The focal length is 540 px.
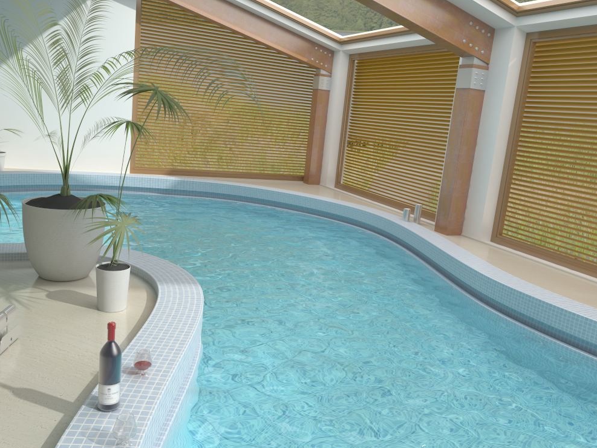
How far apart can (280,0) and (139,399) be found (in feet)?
54.8

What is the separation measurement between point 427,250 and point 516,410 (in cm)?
374

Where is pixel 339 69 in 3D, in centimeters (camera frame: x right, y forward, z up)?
(92, 1193, 343)

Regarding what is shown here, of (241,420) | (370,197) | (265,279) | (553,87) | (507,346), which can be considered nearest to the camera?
(241,420)

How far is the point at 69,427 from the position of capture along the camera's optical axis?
244cm

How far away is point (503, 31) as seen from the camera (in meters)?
7.57

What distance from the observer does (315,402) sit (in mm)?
3510

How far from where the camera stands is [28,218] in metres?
4.32

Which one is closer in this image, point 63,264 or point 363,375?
point 363,375

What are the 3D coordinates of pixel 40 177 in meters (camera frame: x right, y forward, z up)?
(-4.65, 9.69, 0.84)

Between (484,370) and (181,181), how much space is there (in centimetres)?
777

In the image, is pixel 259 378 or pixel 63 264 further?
pixel 63 264

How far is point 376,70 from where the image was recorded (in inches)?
447

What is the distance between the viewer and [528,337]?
16.6 feet

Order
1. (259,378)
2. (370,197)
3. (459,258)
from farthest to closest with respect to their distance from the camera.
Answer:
(370,197) > (459,258) > (259,378)

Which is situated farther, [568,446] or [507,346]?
[507,346]

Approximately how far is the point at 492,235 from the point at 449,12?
326 cm

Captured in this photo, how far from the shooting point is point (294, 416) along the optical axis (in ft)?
10.9

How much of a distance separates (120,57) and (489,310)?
28.1 ft

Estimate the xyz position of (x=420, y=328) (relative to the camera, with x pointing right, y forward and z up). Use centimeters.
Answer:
(113, 500, -97)

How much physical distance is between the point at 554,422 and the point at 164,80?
10.2 m

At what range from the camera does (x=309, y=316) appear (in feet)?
16.5

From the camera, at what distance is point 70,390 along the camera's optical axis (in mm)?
2892
